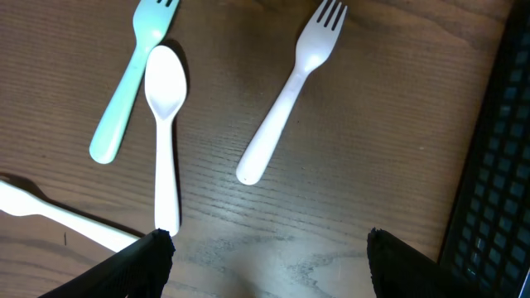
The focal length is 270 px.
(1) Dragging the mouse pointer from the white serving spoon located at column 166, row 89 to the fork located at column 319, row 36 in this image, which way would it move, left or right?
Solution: Right.
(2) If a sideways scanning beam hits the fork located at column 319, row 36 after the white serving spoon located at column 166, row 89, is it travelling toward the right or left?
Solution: Right.
